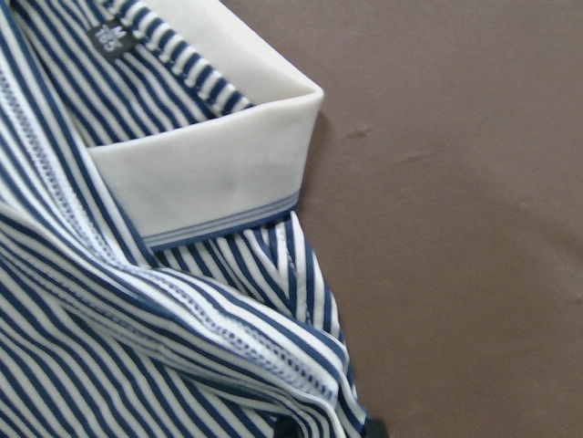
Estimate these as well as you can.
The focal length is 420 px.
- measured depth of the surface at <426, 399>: 15 centimetres
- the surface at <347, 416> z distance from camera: 14 centimetres
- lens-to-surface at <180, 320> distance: 13 centimetres
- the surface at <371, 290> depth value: 15 centimetres
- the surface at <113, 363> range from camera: 16 centimetres
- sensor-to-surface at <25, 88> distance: 16 centimetres
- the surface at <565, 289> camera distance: 14 centimetres
